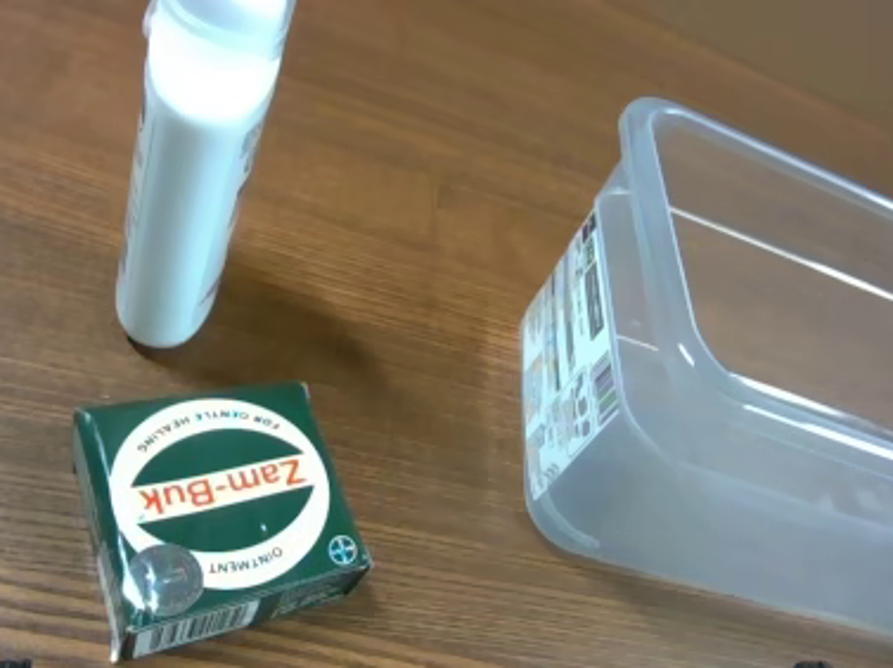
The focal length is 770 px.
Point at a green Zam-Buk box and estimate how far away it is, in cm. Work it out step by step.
Pixel: (219, 512)
Edge pixels: (91, 537), (340, 489)
Size in the image = sqrt((340 - 91)^2 + (537 - 489)^2) = 254 px
Physical size: about 6.2 cm
Depth = focal length * physical size / size in the image = 770 * 6.2 / 254 = 18.8 cm
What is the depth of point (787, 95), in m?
0.592
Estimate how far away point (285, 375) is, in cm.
26.0
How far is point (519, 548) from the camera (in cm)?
25.6
